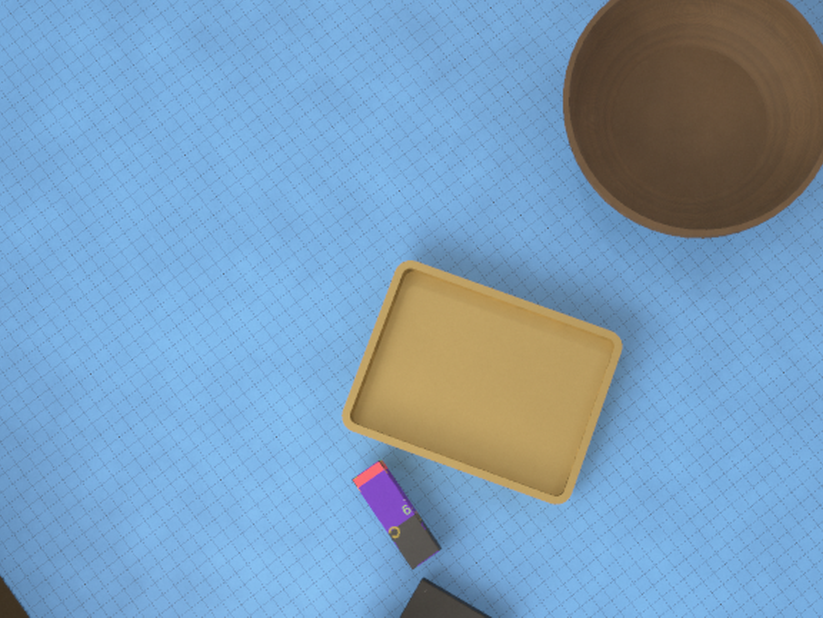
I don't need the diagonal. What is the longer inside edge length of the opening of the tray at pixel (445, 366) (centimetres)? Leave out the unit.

19.0

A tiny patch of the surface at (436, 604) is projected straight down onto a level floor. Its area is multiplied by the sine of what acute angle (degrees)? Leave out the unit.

90

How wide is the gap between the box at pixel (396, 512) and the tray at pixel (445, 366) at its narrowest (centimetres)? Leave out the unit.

1.5

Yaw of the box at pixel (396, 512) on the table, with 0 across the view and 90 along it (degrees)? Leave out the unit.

56

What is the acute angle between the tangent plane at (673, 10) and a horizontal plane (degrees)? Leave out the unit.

49

